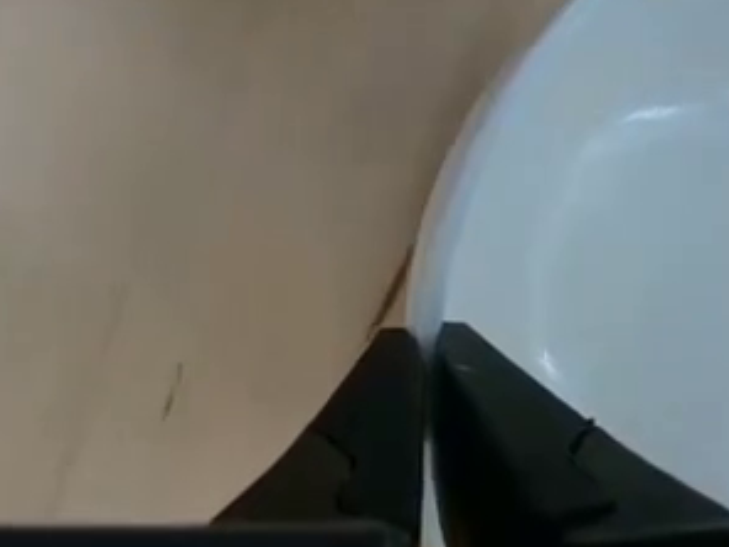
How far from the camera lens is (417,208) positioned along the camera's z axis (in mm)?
185

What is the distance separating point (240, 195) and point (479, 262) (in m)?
0.065

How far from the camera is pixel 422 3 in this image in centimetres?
18.2

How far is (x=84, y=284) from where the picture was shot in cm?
16.6

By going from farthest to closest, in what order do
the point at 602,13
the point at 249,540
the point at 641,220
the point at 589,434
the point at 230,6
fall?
the point at 230,6 > the point at 641,220 > the point at 602,13 > the point at 589,434 > the point at 249,540

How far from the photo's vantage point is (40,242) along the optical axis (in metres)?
0.162

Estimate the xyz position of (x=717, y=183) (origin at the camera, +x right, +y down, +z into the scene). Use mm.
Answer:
(64, -16, 146)

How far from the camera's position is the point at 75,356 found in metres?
0.166

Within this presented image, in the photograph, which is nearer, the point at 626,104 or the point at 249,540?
the point at 249,540

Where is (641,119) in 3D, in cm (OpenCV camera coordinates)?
(4.8, -2.7, 13.8)

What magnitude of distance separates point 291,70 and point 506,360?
104mm

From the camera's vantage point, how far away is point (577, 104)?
0.130 meters

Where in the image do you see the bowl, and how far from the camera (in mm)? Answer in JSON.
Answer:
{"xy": [722, 289], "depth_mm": 150}

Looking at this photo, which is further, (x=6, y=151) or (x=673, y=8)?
(x=6, y=151)

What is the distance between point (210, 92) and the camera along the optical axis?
0.170m

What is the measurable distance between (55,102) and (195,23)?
0.112 feet

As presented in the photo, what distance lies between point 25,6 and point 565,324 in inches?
4.89

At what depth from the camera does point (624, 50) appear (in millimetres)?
126
